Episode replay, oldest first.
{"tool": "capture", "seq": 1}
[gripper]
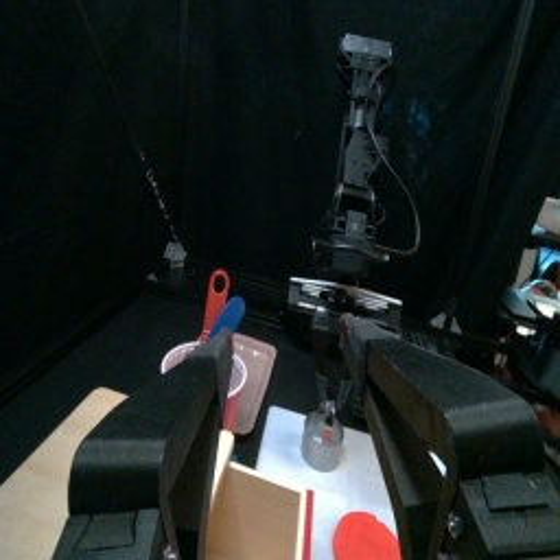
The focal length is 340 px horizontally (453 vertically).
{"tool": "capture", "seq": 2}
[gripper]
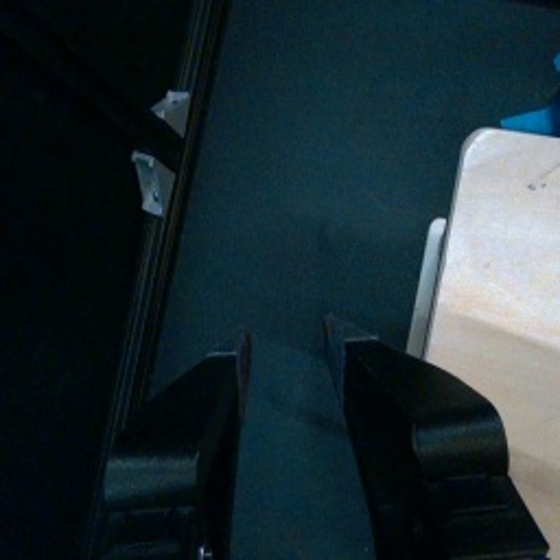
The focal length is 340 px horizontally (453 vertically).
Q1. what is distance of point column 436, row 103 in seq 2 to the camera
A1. about 21.7 centimeters

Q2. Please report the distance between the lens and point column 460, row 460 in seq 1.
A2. about 5.9 centimeters

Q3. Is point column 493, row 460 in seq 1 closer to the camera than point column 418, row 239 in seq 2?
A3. yes

